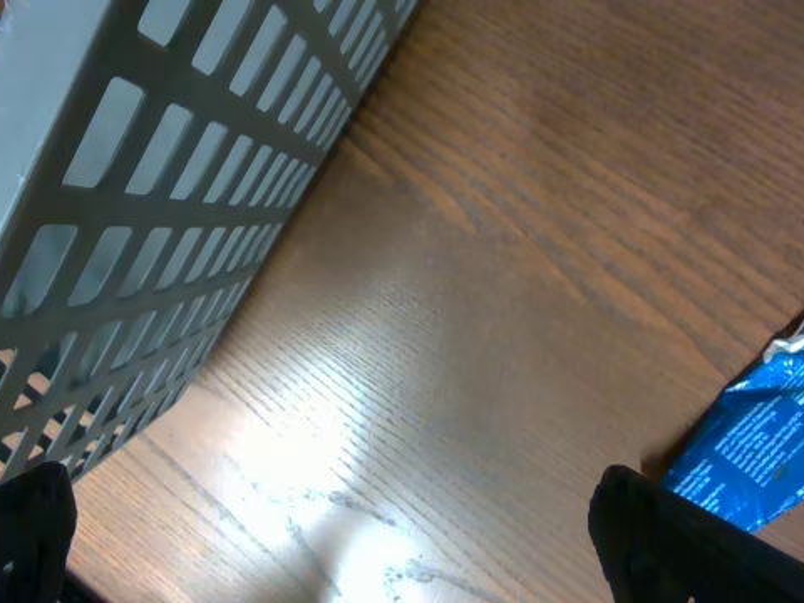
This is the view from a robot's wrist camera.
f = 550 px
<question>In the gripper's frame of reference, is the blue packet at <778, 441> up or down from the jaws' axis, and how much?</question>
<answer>It's 11.3 cm down.</answer>
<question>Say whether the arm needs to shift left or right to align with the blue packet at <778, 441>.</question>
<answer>I'd say right.</answer>
